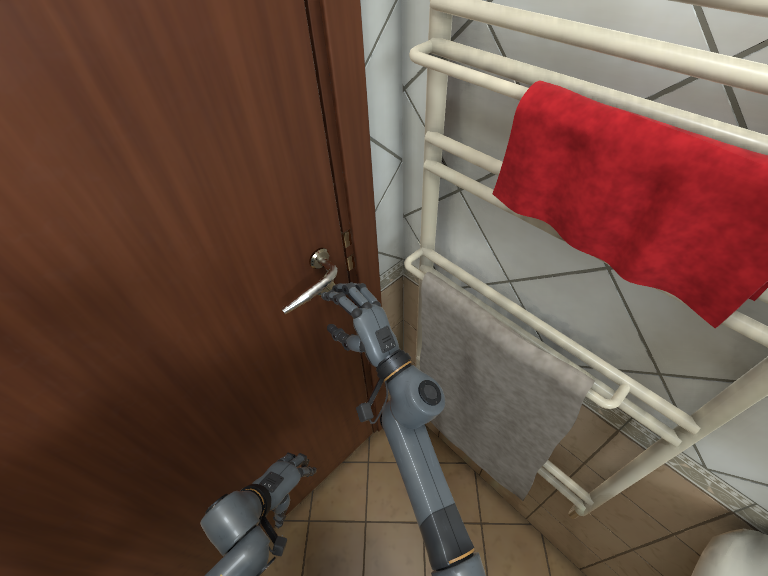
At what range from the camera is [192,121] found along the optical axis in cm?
49.4

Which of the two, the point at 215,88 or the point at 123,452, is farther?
the point at 123,452

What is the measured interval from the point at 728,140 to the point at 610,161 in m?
0.09

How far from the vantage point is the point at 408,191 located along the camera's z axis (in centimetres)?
86.1

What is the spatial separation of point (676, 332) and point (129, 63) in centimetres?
76.5

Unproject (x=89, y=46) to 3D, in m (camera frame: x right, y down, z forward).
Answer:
(-0.284, -0.233, 0.391)

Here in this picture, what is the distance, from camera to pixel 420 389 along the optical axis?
0.65 meters

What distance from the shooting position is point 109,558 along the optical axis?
84.6 centimetres

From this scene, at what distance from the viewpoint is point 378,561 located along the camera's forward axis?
4.386 feet

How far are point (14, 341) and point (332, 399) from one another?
802 millimetres

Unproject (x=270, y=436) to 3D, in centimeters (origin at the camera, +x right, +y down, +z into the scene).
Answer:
(-29.3, 38.4, 104.6)

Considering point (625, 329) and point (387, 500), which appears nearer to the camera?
point (625, 329)

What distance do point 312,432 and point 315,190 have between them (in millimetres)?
796

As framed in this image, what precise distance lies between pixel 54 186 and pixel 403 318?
92.2 centimetres

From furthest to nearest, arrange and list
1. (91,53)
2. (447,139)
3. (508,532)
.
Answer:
1. (508,532)
2. (447,139)
3. (91,53)

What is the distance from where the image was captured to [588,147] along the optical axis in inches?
15.70

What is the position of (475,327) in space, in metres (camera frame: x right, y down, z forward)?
(0.161, 0.070, 0.712)

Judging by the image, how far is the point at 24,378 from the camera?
1.702 feet

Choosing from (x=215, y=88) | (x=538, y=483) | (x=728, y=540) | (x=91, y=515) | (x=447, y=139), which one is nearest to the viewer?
(x=215, y=88)

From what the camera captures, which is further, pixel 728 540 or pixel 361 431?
pixel 361 431

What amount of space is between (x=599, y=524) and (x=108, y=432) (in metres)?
1.15

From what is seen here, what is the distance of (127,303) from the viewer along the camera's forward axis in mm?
563

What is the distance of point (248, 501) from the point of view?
0.69 m
